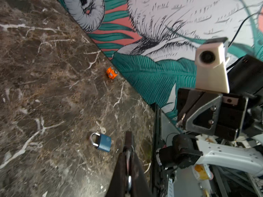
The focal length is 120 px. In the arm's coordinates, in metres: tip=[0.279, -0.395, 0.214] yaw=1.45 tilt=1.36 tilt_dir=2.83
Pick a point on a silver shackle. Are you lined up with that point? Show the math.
Silver shackle: at (128, 178)
Where the gripper would land, going straight down: (46, 194)
Error right in the image ≈ -0.010 m (as if seen from straight overhead; perspective puts the point's pixel right of the landing spot)
Error up in the image ≈ -0.016 m (as if seen from straight overhead; perspective puts the point's pixel above the landing spot)
Image right, in the arm's axes = (cos(yaw), sin(yaw)) = (cos(1.45), sin(1.45)) = (0.121, 0.993)
Image up, in the arm's axes = (-sin(yaw), cos(yaw)) = (-0.993, 0.121)
Move = error right * image right + error up * image up = -0.010 * (0.121, 0.993) + (-0.016) * (-0.993, 0.121) = (0.015, -0.012) m
Goal = tip + move = (0.279, -0.395) + (0.015, -0.012) = (0.294, -0.407) m
Length of the move = sqrt(0.015^2 + (-0.012)^2) = 0.019 m
Lined up (within 0.02 m)? 0.019 < 0.02, so yes
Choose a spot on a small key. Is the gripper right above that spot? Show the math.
Small key: at (103, 129)
Where the gripper would land, going straight down: (46, 194)
Error right in the image ≈ 0.086 m
Error up in the image ≈ 0.141 m
Image right, in the arm's axes = (cos(yaw), sin(yaw)) = (cos(1.45), sin(1.45)) = (0.121, 0.993)
Image up, in the arm's axes = (-sin(yaw), cos(yaw)) = (-0.993, 0.121)
Move = error right * image right + error up * image up = 0.086 * (0.121, 0.993) + 0.141 * (-0.993, 0.121) = (-0.130, 0.102) m
Goal = tip + move = (0.279, -0.395) + (-0.130, 0.102) = (0.149, -0.293) m
Length of the move = sqrt((-0.130)^2 + 0.102^2) = 0.165 m
Lined up (within 0.02 m)? 0.165 >= 0.02, so no
